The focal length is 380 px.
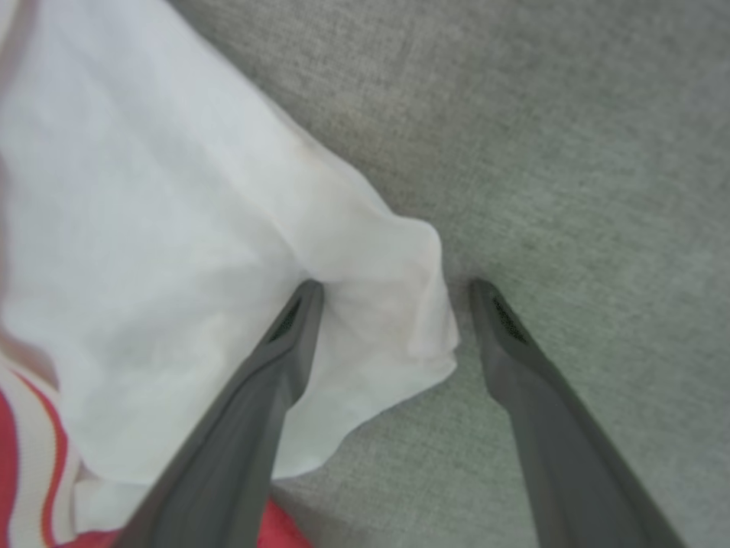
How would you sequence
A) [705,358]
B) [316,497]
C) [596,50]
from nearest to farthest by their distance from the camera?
[596,50] < [705,358] < [316,497]

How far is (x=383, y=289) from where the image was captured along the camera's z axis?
91mm

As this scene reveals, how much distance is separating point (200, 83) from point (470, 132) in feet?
0.181

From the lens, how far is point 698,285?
0.087m

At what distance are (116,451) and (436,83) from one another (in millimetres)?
131

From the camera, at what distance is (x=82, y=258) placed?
0.301ft

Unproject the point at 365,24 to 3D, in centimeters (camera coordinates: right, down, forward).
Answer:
(0.0, -4.8, 7.1)

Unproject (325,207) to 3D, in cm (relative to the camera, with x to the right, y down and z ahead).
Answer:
(-0.9, -1.4, 8.2)

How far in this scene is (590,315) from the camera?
91 millimetres

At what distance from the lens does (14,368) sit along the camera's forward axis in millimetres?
104

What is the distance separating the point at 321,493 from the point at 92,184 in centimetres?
11.1

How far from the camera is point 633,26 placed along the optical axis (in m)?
0.067

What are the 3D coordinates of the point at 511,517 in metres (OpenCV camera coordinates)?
(0.049, 0.082, 0.121)

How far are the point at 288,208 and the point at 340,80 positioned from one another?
0.028 meters

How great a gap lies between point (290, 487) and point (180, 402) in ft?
0.155

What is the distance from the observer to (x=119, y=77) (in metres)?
0.076

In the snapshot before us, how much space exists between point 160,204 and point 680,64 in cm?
11.4

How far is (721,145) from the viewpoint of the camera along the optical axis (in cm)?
7.4

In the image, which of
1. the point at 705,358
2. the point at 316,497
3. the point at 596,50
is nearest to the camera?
the point at 596,50

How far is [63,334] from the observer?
98 mm

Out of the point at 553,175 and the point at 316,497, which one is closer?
the point at 553,175

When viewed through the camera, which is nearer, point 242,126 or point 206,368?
point 242,126

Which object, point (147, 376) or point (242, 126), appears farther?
point (147, 376)
